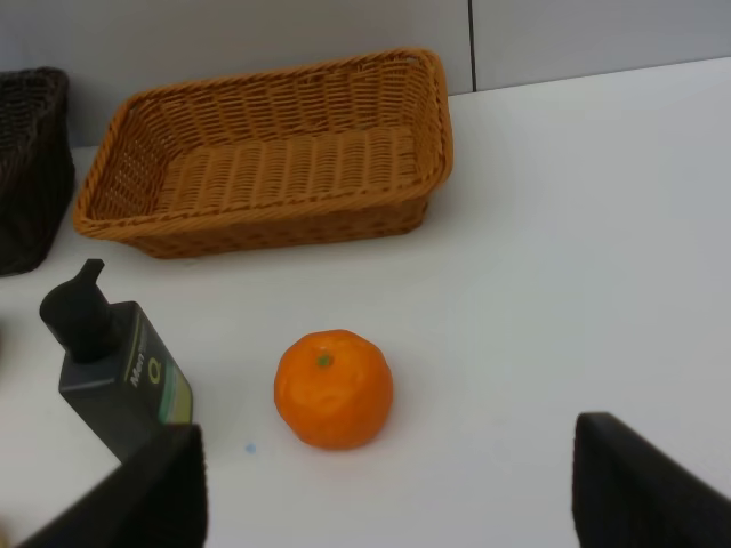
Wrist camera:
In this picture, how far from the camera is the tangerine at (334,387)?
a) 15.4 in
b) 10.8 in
a
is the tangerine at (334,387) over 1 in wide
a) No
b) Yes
b
